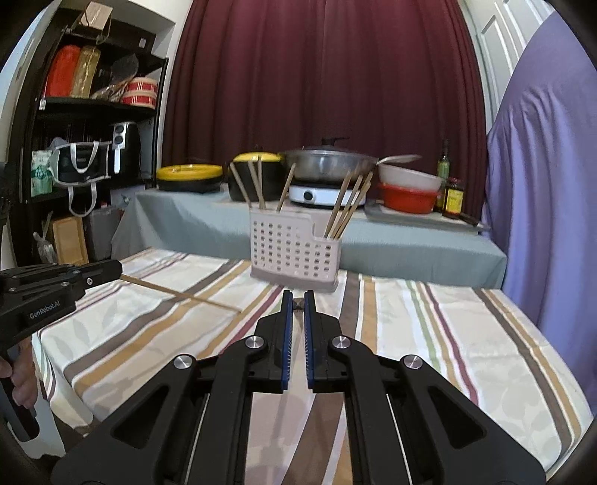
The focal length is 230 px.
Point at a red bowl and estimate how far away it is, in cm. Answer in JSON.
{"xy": [411, 201], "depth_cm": 62.1}
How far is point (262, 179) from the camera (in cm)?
76.5
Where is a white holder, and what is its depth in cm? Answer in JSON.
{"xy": [291, 254], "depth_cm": 44.5}
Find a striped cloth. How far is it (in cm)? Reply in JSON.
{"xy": [125, 330], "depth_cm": 26.0}
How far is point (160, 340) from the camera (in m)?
0.261
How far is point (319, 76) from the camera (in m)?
0.919
